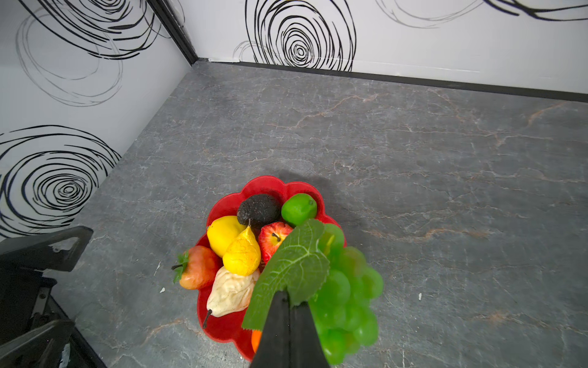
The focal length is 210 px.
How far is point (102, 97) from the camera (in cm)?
57.9
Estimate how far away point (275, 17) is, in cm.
52.6
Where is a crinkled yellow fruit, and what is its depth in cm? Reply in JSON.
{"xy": [242, 258], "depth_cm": 27.9}
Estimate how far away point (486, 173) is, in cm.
33.7
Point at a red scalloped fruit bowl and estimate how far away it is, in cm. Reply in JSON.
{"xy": [223, 330], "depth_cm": 29.7}
